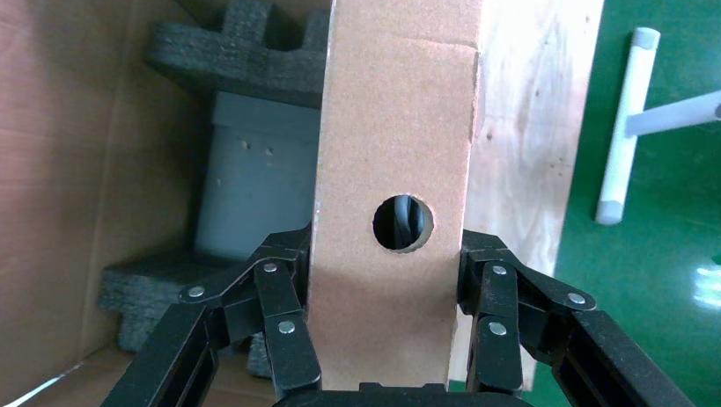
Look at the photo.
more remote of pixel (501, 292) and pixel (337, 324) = Pixel (337, 324).
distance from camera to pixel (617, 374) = 8.2 cm.
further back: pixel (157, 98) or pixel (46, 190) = Pixel (157, 98).
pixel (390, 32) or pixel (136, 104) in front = Pixel (390, 32).
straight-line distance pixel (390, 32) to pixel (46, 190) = 32.3 cm.
